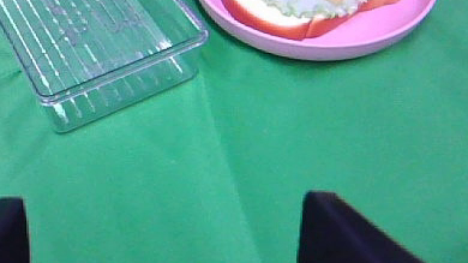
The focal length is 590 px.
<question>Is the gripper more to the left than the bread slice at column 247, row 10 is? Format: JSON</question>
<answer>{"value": true}</answer>
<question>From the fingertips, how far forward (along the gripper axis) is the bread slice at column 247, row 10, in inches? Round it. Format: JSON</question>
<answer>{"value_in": 15}</answer>
